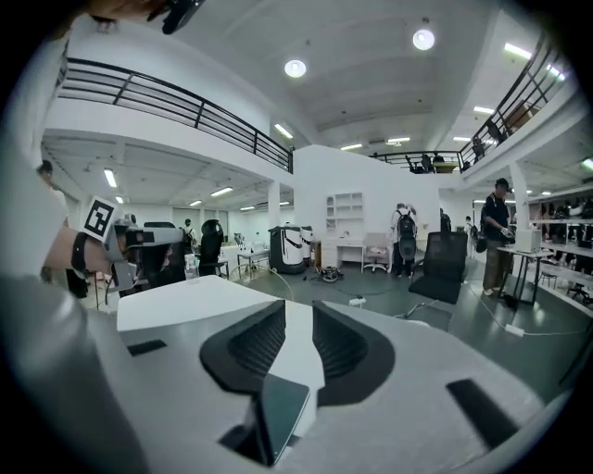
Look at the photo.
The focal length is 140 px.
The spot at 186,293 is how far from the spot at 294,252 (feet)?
Around 8.4 feet.
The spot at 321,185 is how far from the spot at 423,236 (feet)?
Around 9.7 feet.
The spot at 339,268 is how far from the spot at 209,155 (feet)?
Around 12.3 feet.
